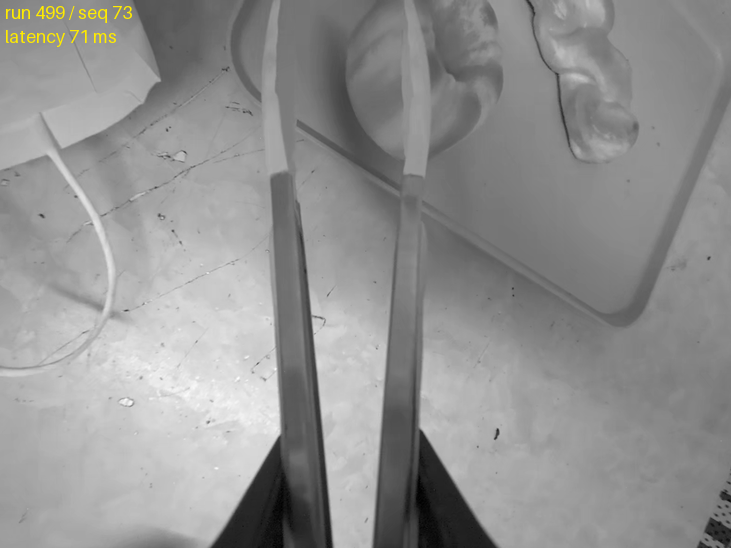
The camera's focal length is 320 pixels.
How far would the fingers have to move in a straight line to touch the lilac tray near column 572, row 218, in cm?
26.6 cm
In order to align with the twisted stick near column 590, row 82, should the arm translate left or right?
right
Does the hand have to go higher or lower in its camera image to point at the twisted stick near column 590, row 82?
up
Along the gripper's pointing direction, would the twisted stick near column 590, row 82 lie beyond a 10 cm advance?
yes
